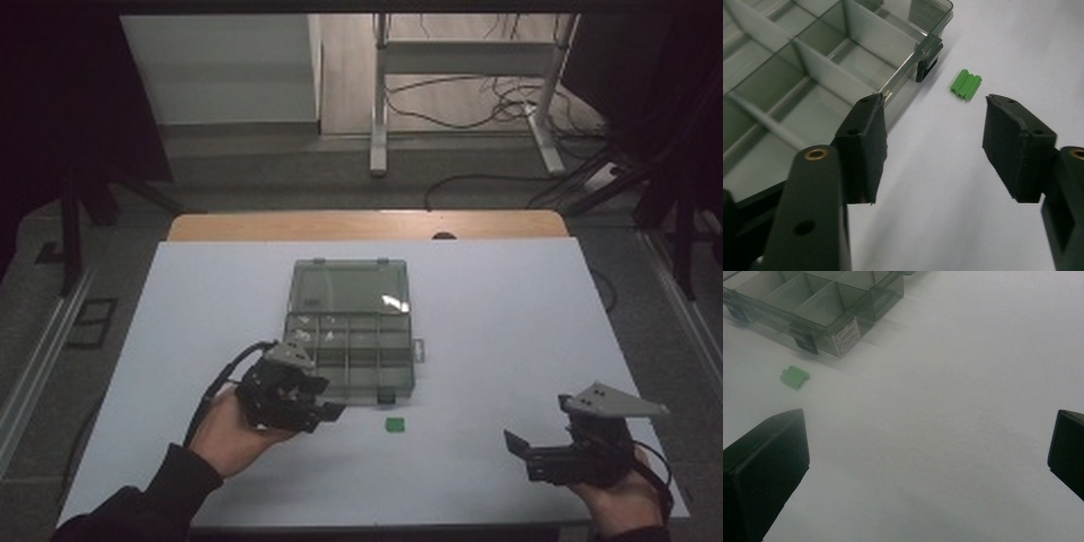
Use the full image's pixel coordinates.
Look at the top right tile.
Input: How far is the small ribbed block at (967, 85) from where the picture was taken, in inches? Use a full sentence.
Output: In camera coordinates, the small ribbed block at (967, 85) has a depth of 7.9 in.
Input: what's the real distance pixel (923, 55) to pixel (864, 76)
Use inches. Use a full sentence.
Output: distance from pixel (923, 55) to pixel (864, 76) is roughly 2.1 in
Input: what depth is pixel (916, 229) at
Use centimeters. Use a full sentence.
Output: In camera coordinates, pixel (916, 229) has a depth of 16.1 cm.
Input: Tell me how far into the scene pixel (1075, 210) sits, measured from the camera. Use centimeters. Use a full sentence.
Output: The camera sees pixel (1075, 210) at a depth of 6.1 cm.
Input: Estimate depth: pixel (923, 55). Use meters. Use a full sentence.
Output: Pixel (923, 55) is at a depth of 0.173 m.
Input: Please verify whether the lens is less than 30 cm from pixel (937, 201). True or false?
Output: True
